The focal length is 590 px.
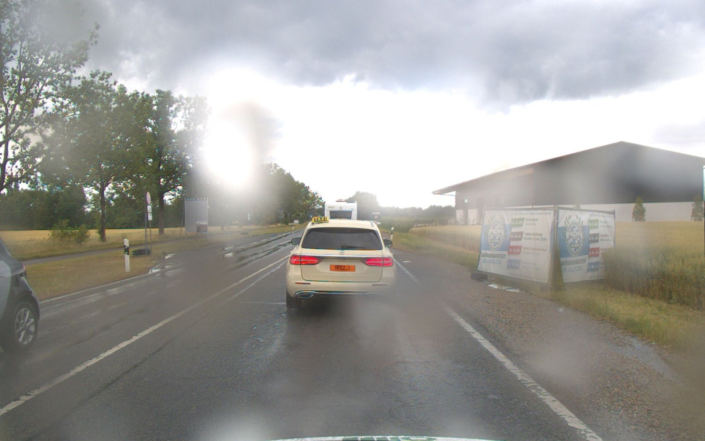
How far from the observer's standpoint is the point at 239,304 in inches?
415

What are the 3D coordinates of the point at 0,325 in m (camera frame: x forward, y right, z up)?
(6.44, -3.89, -1.12)

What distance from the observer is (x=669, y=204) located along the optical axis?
76713 mm

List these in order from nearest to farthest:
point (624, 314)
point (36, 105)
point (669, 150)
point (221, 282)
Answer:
1. point (624, 314)
2. point (221, 282)
3. point (36, 105)
4. point (669, 150)

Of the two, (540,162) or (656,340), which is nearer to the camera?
(656,340)

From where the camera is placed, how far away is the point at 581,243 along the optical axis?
568 inches

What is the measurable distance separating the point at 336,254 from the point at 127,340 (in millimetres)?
3124

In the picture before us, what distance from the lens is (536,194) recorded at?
251ft

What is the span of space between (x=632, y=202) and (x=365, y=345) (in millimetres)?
76495

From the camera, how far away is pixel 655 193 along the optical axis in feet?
252

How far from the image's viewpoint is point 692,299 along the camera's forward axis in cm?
1165

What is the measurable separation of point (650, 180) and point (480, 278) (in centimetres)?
6893

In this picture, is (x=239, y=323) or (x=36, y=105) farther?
(x=36, y=105)

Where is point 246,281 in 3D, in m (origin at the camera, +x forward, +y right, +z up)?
(14.45, -2.72, -1.50)

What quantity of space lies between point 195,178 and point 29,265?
5158 cm

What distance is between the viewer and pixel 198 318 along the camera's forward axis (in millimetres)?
9036

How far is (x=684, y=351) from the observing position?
23.8 feet

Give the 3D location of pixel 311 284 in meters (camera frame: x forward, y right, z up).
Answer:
(8.87, -0.70, -0.96)

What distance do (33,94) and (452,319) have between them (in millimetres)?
23634

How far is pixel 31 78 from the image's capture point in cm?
2493

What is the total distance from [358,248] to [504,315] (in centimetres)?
286

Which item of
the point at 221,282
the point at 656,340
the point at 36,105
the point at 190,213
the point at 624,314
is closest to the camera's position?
the point at 656,340

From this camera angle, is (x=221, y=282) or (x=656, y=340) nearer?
(x=656, y=340)
